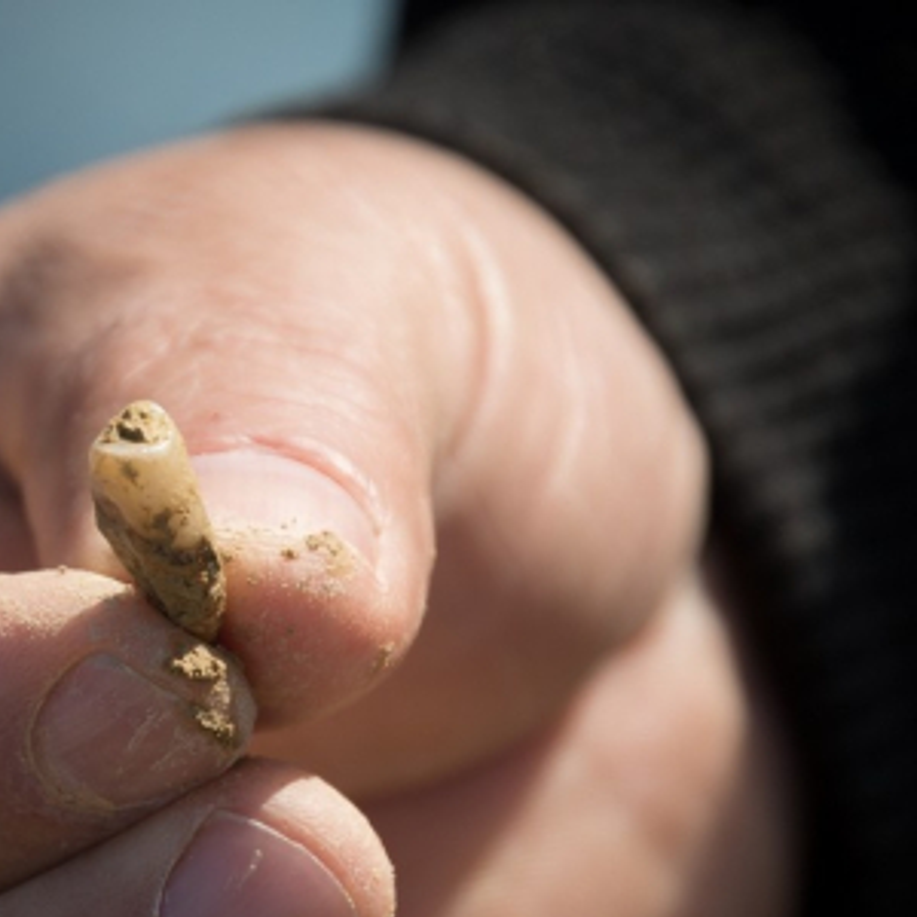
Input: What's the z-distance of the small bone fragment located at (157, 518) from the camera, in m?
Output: 0.133
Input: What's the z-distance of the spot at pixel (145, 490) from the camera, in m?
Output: 0.134
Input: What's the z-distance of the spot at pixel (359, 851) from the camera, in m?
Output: 0.144
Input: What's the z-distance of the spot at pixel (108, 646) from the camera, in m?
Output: 0.138
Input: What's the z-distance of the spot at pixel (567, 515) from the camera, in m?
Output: 0.192
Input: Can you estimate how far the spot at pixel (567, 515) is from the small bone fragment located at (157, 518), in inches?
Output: 2.7
